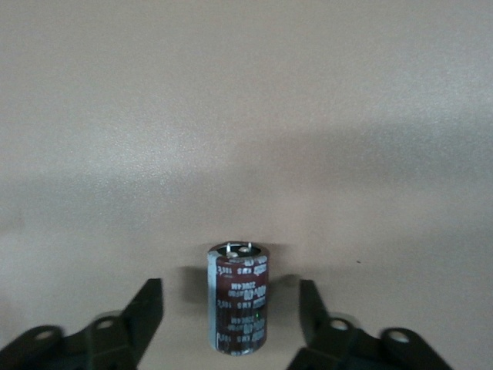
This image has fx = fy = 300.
Quick one: lateral offset from the jaws to the capacitor? Roughly is fine. Right 6 millimetres.
Relative to the claw's center line in the wrist camera, how far up or down is the capacitor? Roughly is fine. Up 14 millimetres.
please estimate depth for the capacitor
Roughly is fine. ~134 millimetres.
